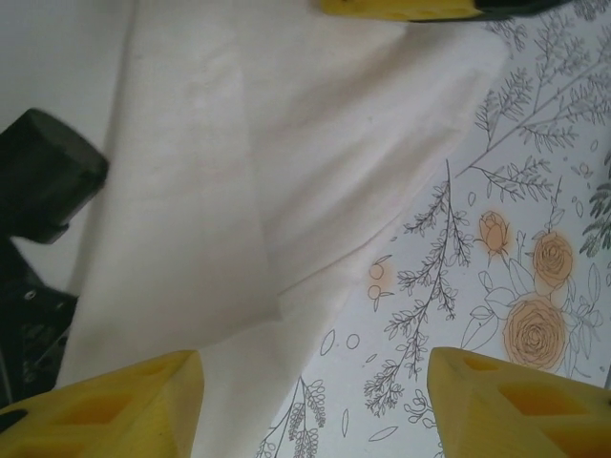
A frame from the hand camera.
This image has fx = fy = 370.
is the orange rose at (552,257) on the left or right of the robot's hand in this shot?
A: left B: right
B
Across the image, toward the cloth at (281,131), which way does the orange rose need to go? Left or right?
A: right B: left
B
Ignoring horizontal offset, is the orange rose down or up from the cloth at (281,131) in the frame?
A: up B: down
B
